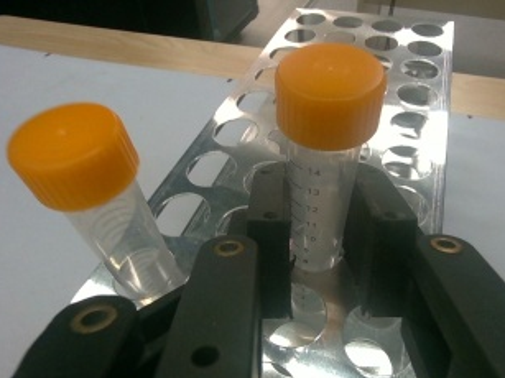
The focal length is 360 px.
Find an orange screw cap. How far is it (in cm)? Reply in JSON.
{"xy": [71, 152], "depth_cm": 6.4}
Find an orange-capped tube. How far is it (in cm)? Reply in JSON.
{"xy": [331, 76], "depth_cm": 6.0}
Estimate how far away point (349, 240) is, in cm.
8.6
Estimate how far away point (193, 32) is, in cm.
140.9
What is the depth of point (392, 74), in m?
0.178
